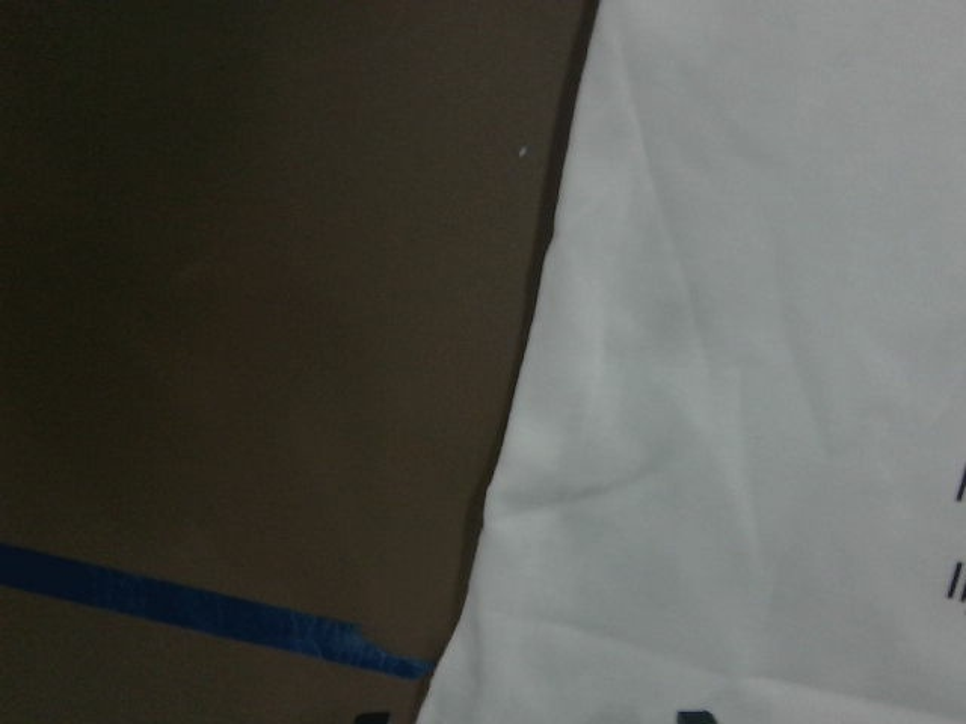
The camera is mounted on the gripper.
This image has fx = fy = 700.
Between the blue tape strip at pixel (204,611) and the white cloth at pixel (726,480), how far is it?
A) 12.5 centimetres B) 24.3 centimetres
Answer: A) 12.5 centimetres
